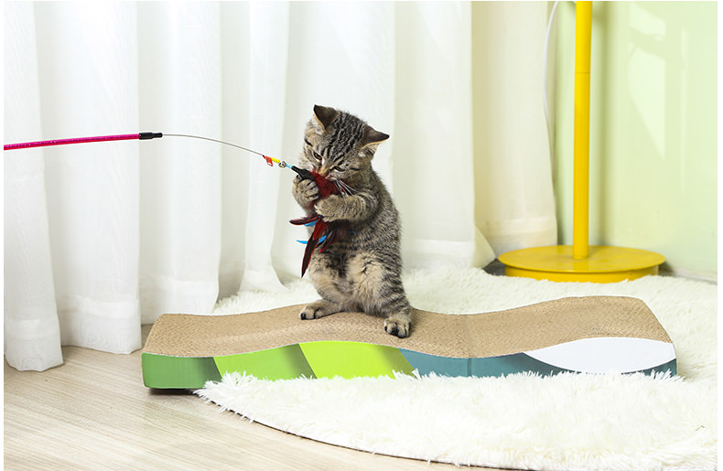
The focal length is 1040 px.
Input: nearer the camera? the red feather toy or the yellow lamp base
Output: red feather toy
Input: Is the tabby cat more than 0.2 m wide, edge to edge?
Output: No.
Input: Which measures more along its longest side: the cardboard scratching pad or the yellow lamp base?
Output: cardboard scratching pad
